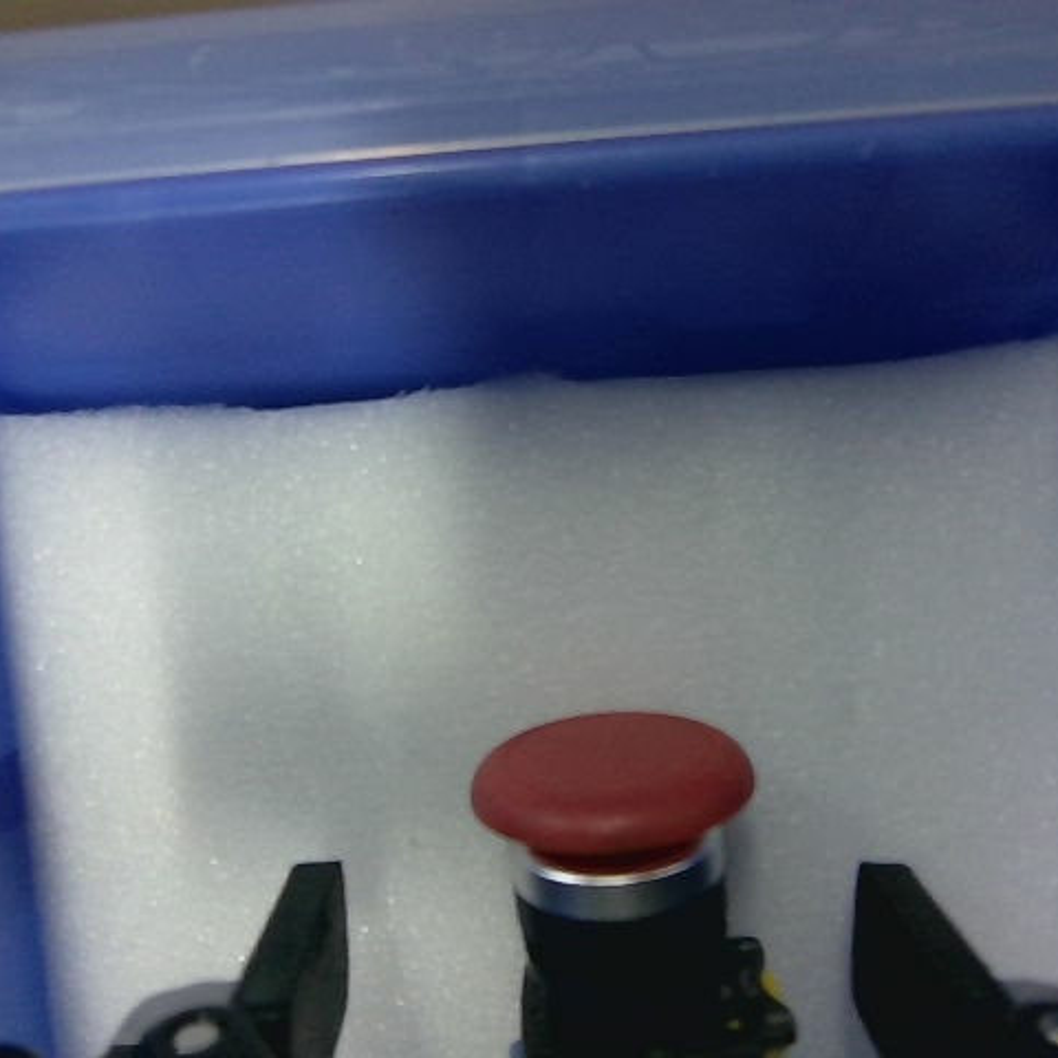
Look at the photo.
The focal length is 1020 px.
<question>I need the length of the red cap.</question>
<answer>1.5 in.</answer>
